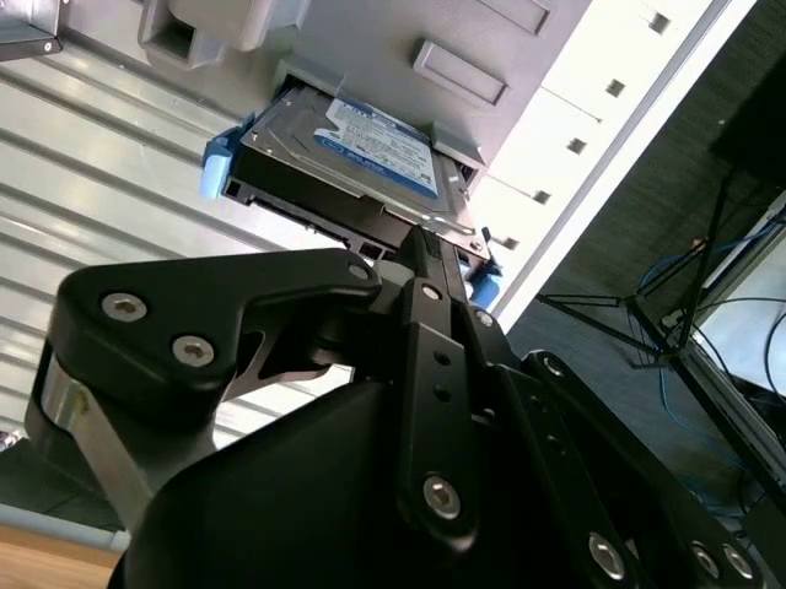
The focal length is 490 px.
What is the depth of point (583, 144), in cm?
31.7
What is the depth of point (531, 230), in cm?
34.9
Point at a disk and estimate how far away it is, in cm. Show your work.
Location: (357, 147)
Endpoints: (267, 108), (467, 201)
Span in pixels = sqrt((467 - 267)^2 + (201 - 108)^2) = 221 px
Actual span ≈ 9.5 cm
Depth = focal length * actual span / span in pixels = 490 * 9.5 / 221 = 21.1 cm
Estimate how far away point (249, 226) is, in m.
0.348
